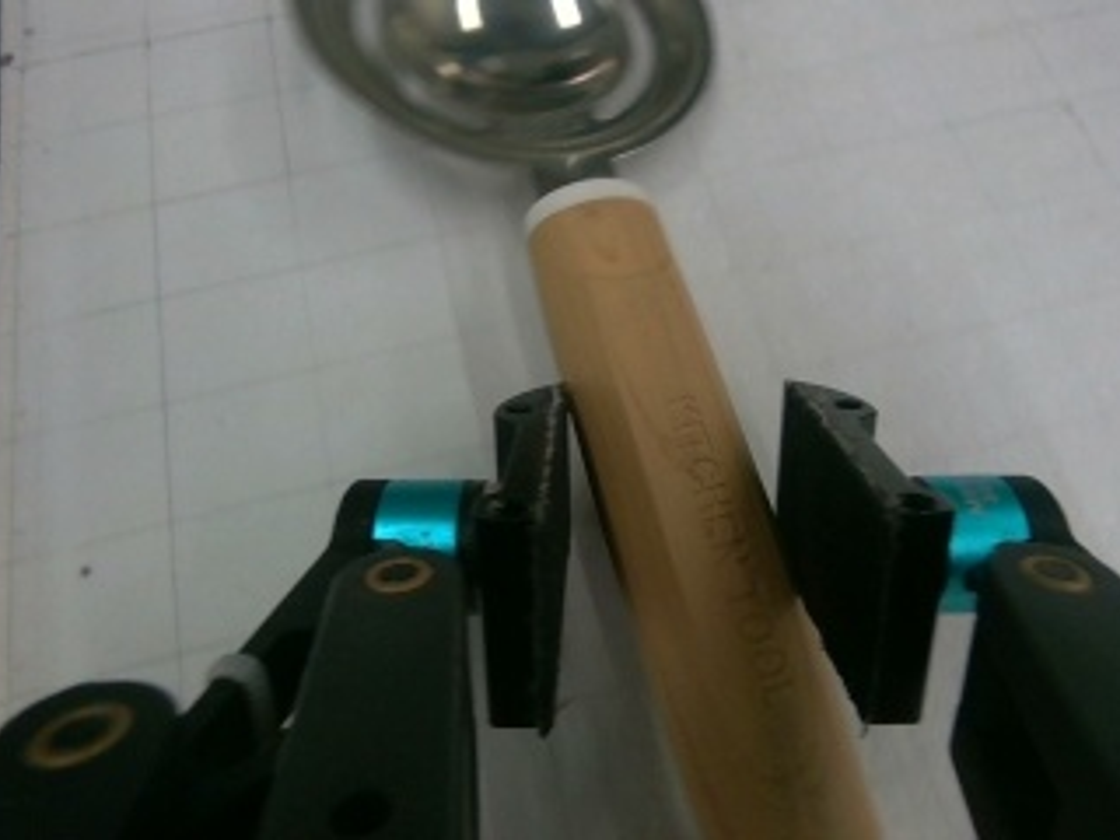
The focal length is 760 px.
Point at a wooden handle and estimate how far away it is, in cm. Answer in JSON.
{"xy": [729, 645], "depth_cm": 7.8}
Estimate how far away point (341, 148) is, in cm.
13.8
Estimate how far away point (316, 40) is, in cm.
13.4
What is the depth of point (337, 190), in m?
0.134
